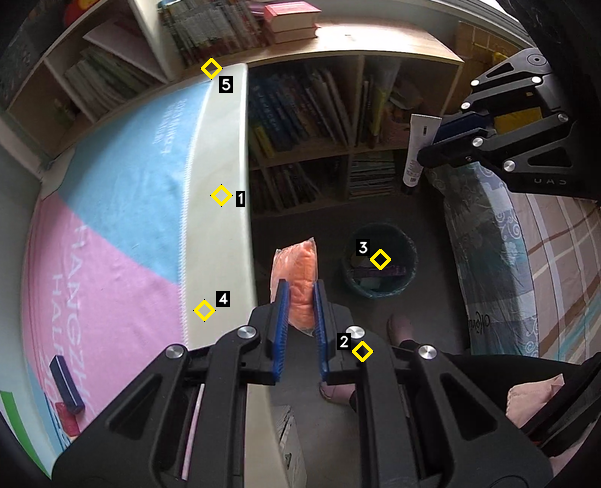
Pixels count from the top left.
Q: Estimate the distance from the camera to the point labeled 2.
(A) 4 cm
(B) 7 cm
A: B
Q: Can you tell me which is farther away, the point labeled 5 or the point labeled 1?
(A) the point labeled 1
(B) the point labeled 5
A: B
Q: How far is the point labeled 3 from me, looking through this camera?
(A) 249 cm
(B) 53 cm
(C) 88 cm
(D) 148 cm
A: C
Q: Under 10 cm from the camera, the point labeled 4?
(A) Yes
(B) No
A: B
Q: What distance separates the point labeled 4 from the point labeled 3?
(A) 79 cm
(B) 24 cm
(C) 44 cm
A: A
